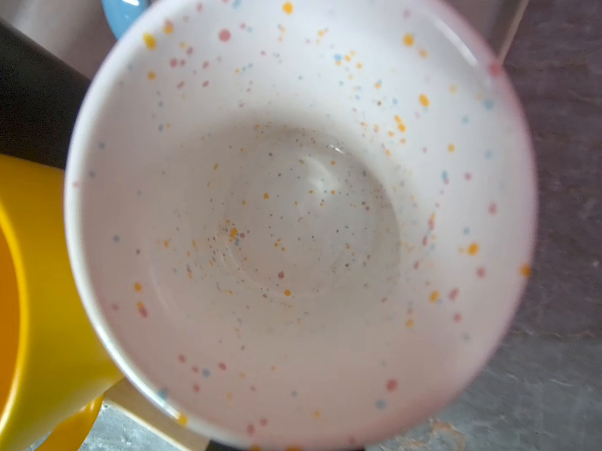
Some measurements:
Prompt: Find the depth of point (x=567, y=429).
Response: 14.5 cm

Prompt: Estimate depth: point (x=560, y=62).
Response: 14.9 cm

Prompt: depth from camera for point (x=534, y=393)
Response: 14.6 cm

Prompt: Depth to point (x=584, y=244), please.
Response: 14.6 cm

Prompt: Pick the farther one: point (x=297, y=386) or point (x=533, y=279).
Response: Point (x=533, y=279)

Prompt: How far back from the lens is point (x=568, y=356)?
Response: 14.6 cm

